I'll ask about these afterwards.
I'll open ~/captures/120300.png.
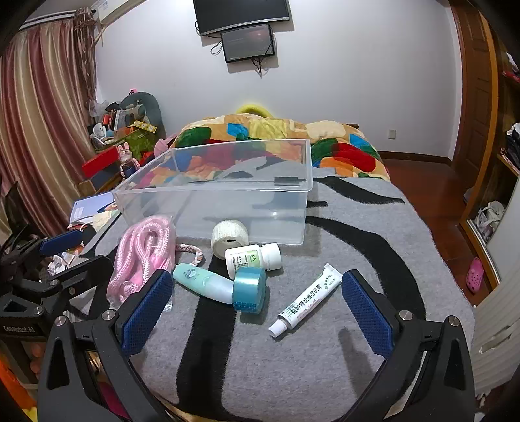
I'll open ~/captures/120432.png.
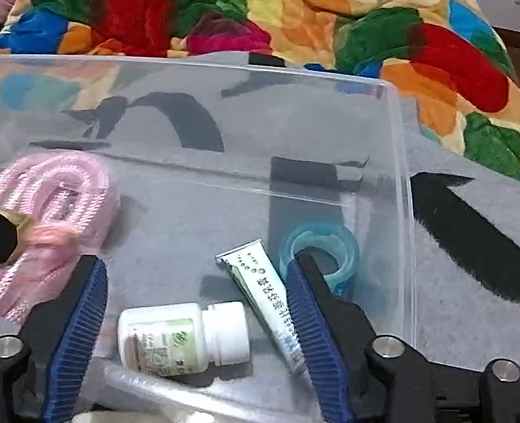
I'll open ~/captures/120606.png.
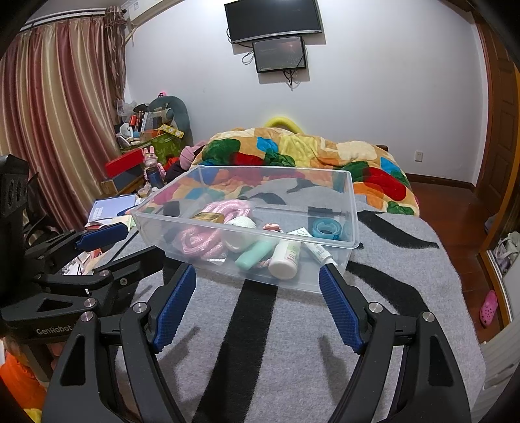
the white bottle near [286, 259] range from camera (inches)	6.8
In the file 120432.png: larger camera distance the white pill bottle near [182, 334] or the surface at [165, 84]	surface at [165, 84]
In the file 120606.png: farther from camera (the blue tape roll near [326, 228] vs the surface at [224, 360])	blue tape roll near [326, 228]
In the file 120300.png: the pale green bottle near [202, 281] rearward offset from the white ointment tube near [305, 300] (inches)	1.1
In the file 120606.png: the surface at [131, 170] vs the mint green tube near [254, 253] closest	mint green tube near [254, 253]
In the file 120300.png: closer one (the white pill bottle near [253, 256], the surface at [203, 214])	white pill bottle near [253, 256]
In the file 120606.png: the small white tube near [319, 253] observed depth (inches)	6.1
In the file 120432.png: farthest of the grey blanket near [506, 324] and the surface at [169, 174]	surface at [169, 174]
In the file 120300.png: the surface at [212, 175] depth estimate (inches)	14.3
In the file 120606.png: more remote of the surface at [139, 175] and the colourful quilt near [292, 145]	surface at [139, 175]
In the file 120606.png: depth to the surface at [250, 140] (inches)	31.0
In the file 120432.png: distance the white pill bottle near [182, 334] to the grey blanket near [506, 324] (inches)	6.3
